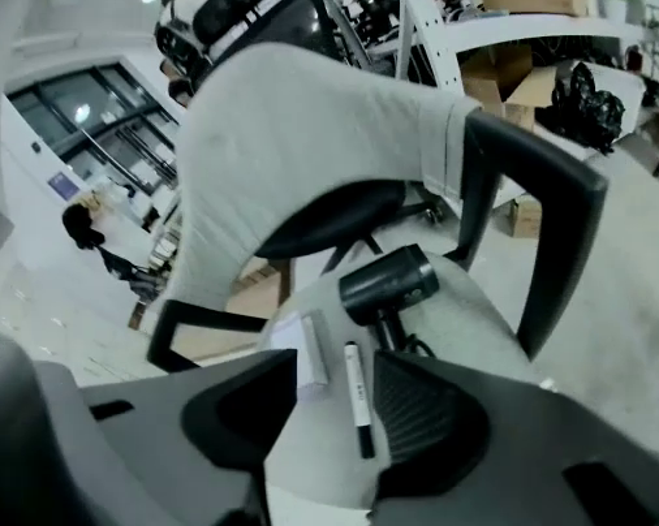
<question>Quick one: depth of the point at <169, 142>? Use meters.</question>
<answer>3.43 m</answer>
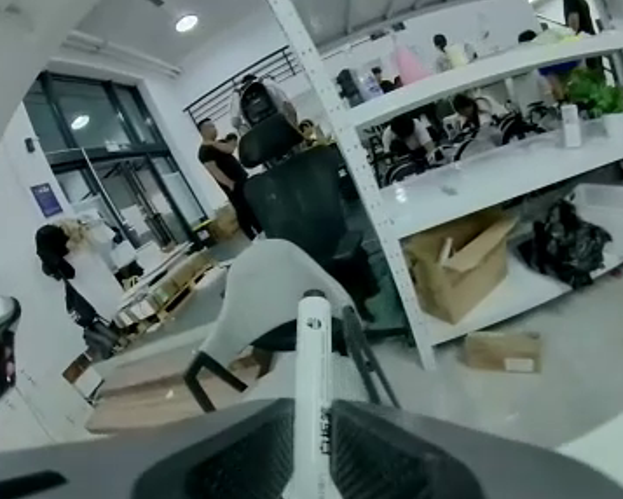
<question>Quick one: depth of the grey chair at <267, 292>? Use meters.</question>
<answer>0.81 m</answer>
